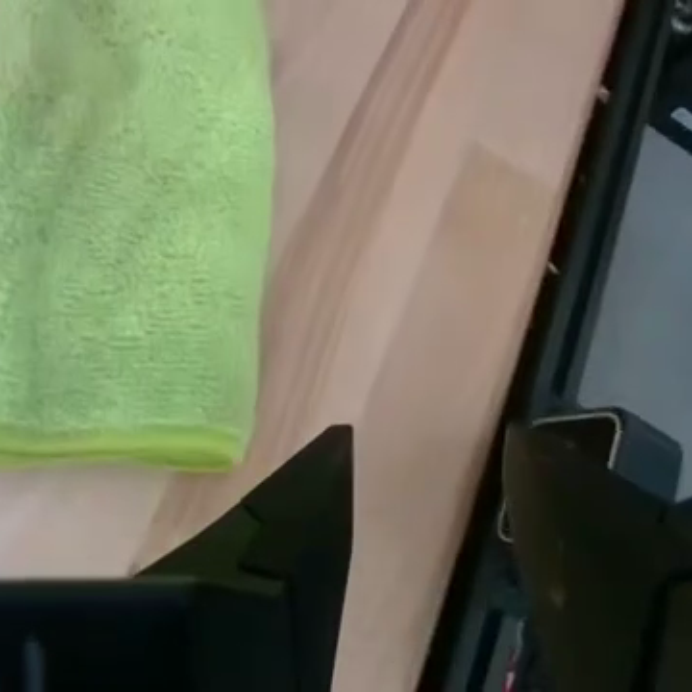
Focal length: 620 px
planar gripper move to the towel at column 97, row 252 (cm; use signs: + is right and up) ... [-8.4, 2.4]
